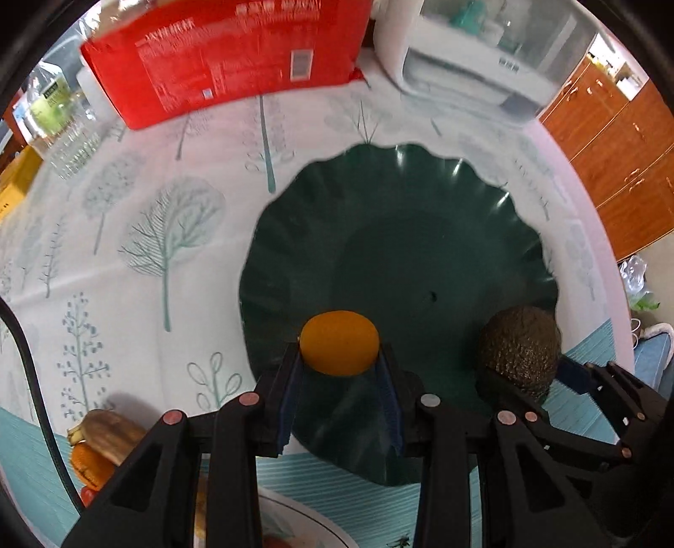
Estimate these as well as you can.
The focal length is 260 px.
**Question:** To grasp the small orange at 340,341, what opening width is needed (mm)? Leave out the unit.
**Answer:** 35

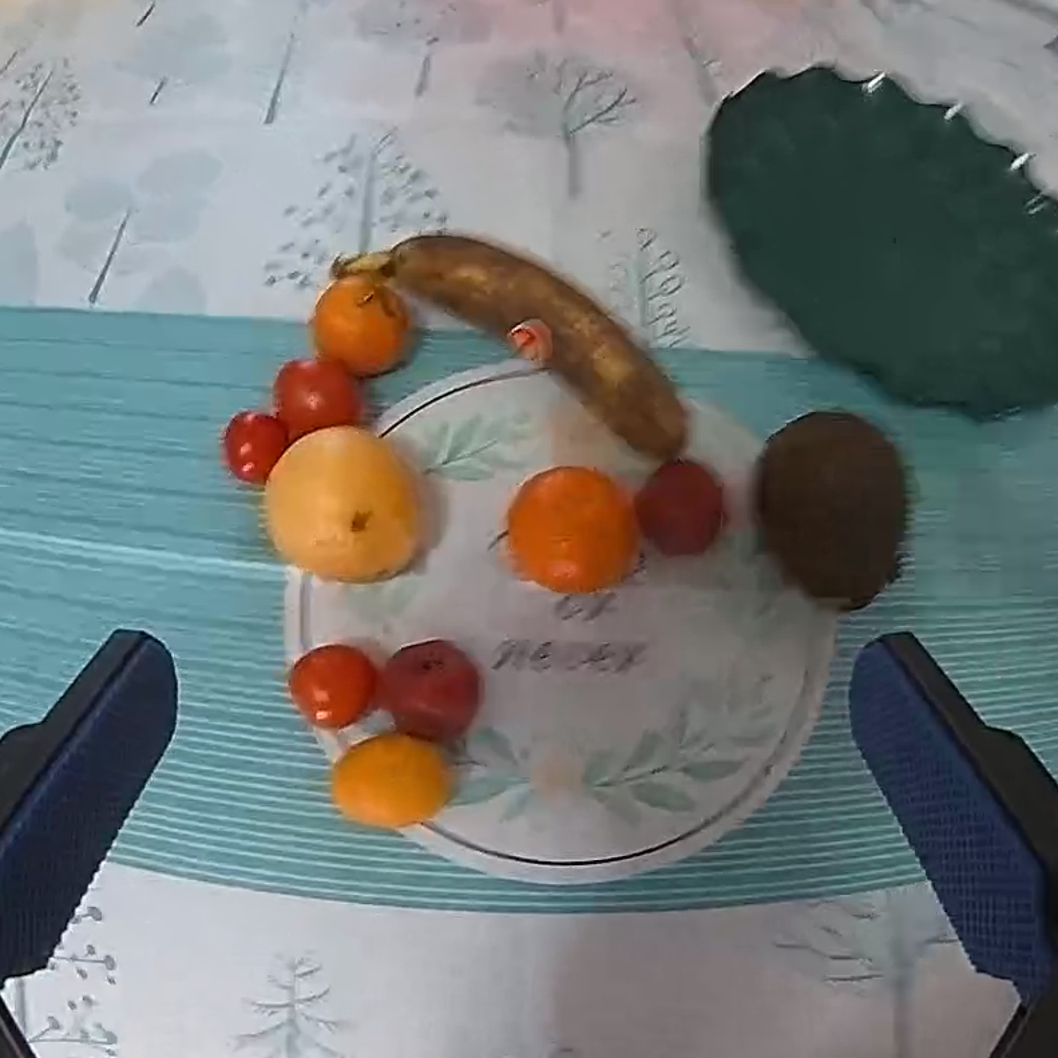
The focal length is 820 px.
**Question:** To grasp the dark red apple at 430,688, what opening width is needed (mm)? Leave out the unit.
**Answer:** 32

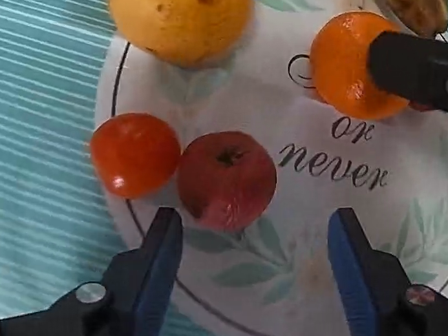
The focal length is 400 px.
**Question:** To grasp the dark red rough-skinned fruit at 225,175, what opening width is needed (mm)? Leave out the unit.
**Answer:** 32

